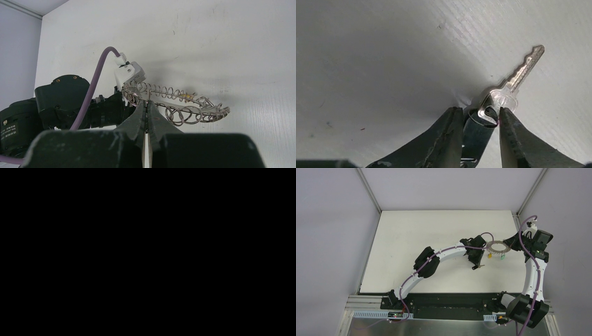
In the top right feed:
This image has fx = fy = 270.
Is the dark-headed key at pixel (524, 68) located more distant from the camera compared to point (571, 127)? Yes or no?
No.
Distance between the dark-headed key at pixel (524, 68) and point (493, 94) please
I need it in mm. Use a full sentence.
In the real scene, the dark-headed key at pixel (524, 68) and point (493, 94) are separated by 22 millimetres, point to point.
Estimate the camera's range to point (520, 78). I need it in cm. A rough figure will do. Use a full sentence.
The range from the camera to point (520, 78) is 15 centimetres.
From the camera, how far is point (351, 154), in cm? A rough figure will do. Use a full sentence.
From the lens, point (351, 154) is about 15 centimetres away.
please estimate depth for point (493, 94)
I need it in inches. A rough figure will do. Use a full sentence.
The z-distance from the camera to point (493, 94) is 6 inches.
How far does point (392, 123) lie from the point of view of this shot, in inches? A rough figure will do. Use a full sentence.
Along the camera's viewing axis, point (392, 123) is 6 inches out.
